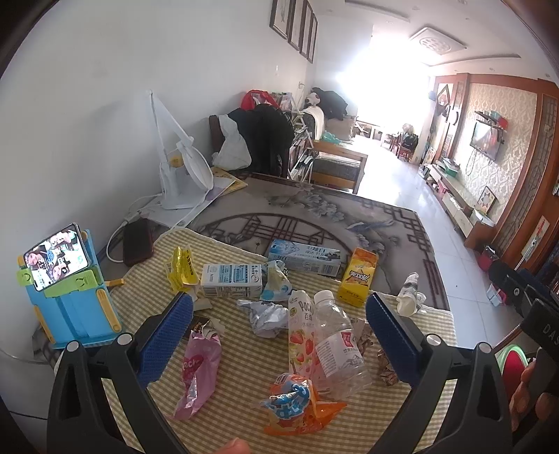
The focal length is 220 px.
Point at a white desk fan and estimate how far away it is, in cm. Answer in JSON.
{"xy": [185, 174], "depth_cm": 57.8}
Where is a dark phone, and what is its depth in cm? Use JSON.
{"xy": [136, 238], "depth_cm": 45.7}
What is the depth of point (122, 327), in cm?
28.8
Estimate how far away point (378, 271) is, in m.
0.464
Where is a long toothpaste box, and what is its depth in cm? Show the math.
Location: (301, 257)
Opposite edges: (269, 251), (340, 263)
Apparent size = √((340 - 269)² + (263 - 251)²) = 72 px
Actual size ≈ 14.8 cm
Distance from the camera = focal length · actual size / apparent size = 220 · 14.8 / 72 = 45.2 cm
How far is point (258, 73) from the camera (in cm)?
104.1
